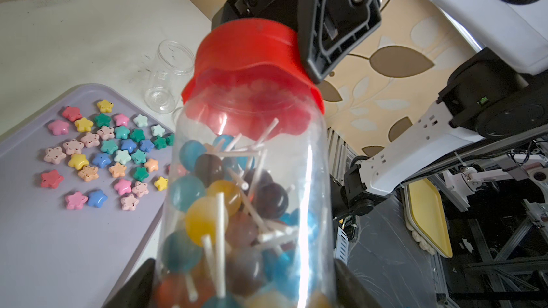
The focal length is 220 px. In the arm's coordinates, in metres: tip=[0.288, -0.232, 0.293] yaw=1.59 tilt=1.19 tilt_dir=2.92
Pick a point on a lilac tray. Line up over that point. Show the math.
Lilac tray: at (31, 263)
Where the gripper would land: (245, 270)
Gap right in the picture ≈ -0.125 m
Gap up in the picture ≈ 0.035 m
Picture right, in the arm's axes = (cos(yaw), sin(yaw)) = (cos(1.59), sin(1.59)) = (-0.019, 1.000)
Picture up, in the arm's axes = (-sin(yaw), cos(yaw)) = (-1.000, -0.019)
Move = gap right * picture right + gap up * picture up = -0.125 * (-0.019, 1.000) + 0.035 * (-1.000, -0.019) = (-0.033, -0.126) m
Target = tip + move = (0.288, -0.232) + (-0.033, -0.126) = (0.255, -0.358) m
Length of the move = sqrt((-0.033)^2 + (-0.126)^2) = 0.130 m
Lined up before moving (within 0.02 m)? 0.130 >= 0.02, so no
